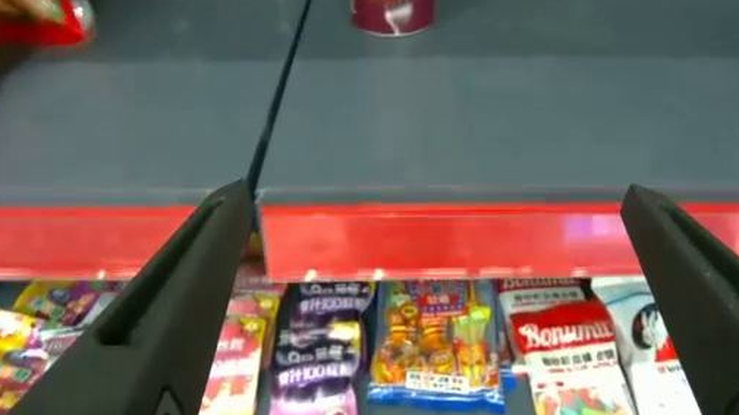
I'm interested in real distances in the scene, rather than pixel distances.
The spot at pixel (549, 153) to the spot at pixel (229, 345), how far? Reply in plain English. approx 47.4cm
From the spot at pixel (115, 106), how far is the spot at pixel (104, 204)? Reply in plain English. That's roughly 8.9cm.
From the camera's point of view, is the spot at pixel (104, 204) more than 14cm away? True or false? true
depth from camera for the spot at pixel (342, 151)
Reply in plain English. 26.8cm from the camera.
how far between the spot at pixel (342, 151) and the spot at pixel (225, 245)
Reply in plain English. About 16.4cm, straight-line.
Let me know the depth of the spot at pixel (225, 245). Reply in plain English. That's 10.9cm.
